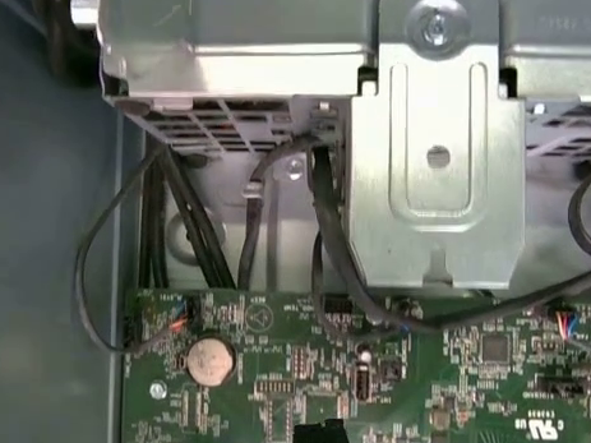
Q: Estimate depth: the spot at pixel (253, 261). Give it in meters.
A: 0.238 meters
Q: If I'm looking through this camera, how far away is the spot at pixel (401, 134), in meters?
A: 0.142 meters
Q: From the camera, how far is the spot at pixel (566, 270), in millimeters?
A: 230 millimeters
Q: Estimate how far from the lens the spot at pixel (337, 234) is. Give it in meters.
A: 0.150 meters
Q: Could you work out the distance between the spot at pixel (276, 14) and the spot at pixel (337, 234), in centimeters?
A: 6.5 centimeters
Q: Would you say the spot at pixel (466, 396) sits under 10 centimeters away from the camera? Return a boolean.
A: false
